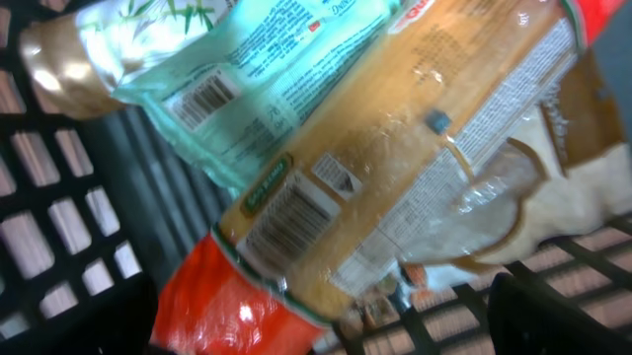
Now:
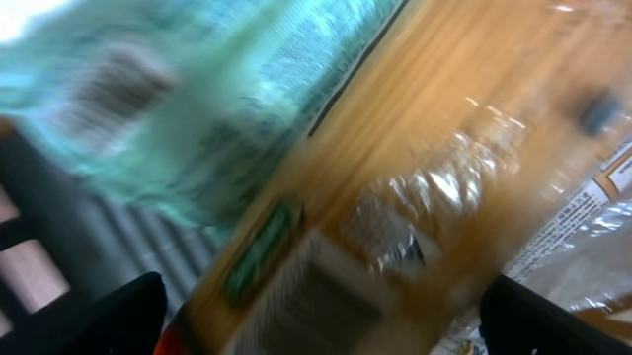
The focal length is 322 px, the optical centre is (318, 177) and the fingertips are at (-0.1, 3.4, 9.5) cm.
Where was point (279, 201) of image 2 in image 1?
[282, 157]
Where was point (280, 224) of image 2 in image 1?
[280, 169]
